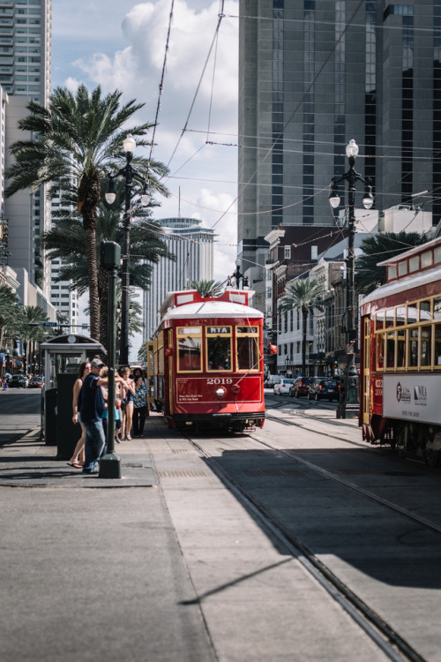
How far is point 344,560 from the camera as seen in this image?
25.1 feet

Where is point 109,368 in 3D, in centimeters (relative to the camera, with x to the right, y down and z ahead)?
(-168, 57, 1353)

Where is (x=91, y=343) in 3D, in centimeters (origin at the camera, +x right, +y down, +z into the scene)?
(-303, 30, 2091)

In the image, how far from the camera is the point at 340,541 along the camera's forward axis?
8539 millimetres

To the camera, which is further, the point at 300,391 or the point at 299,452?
the point at 300,391

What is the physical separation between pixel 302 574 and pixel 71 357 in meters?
16.8

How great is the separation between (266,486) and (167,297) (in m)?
13.6

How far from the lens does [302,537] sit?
8719 mm

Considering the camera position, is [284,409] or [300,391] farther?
[300,391]

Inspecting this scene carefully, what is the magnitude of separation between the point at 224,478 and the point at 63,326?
58.0 ft

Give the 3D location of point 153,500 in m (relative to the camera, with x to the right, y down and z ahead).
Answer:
(-0.83, 2.12, 11.16)

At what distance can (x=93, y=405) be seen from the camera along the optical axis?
13.9 metres

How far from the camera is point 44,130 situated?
1174 inches

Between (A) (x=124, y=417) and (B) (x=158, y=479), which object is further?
(A) (x=124, y=417)

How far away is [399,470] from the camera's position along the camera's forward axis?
14812 millimetres

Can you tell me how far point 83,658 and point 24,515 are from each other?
515cm

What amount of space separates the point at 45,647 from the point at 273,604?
173 cm

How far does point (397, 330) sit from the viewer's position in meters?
16.2

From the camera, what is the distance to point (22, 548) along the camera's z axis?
816 centimetres

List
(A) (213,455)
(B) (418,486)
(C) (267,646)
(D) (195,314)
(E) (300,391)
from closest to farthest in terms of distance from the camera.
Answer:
(C) (267,646) < (B) (418,486) < (A) (213,455) < (D) (195,314) < (E) (300,391)

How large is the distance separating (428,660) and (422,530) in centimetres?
422

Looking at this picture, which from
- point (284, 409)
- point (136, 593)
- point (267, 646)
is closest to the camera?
point (267, 646)

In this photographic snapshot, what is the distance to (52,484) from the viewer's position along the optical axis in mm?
12625
